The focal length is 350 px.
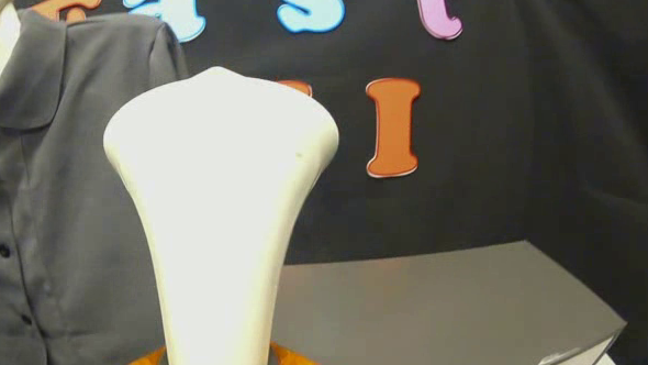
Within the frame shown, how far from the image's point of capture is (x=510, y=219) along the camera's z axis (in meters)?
1.248

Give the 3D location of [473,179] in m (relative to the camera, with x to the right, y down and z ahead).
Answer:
(0.542, -0.016, 1.173)

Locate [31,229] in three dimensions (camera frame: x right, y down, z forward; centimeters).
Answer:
(-27.1, 5.1, 24.6)

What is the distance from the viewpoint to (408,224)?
114.0cm

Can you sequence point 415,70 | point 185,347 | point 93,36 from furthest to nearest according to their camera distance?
point 415,70 → point 93,36 → point 185,347

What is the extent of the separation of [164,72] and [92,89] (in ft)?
0.225

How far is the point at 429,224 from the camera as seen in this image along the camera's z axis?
1167 millimetres

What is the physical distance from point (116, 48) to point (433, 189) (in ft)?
3.427

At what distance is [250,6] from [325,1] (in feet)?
0.713

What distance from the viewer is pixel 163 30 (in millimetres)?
279

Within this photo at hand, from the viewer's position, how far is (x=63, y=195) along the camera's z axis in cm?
25.6

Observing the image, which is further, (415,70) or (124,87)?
(415,70)

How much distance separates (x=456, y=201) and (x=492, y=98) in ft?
1.432

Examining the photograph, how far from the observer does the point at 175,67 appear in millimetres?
286

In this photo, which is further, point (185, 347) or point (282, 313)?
point (282, 313)

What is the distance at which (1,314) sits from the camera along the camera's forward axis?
0.238 metres

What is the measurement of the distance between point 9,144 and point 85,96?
9.5 cm

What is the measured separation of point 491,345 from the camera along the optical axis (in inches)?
15.79

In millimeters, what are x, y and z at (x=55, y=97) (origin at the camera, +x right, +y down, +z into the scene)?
(-231, -93, 238)

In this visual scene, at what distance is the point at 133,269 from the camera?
0.949 ft

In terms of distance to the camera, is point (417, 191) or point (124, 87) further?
point (417, 191)

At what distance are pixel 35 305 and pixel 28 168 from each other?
170mm

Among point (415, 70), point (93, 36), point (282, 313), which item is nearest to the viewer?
point (93, 36)
